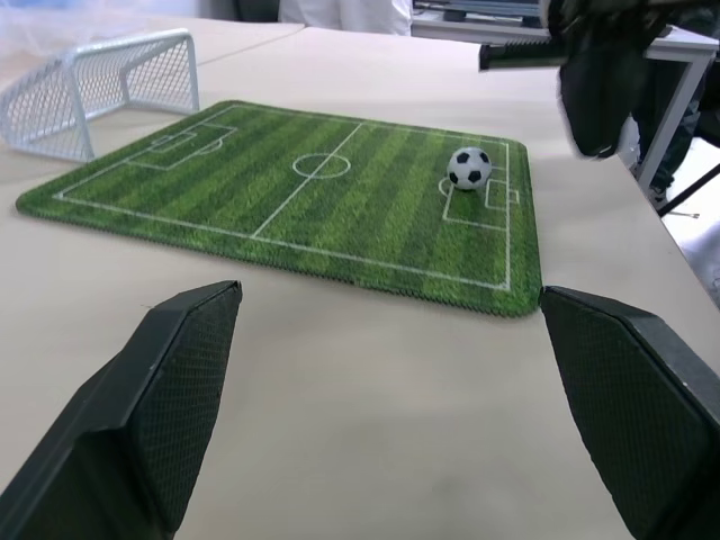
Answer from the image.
**Ignore everything else; how wide is the ball?**
0.024 meters

**please estimate depth for the ball**
0.233 meters

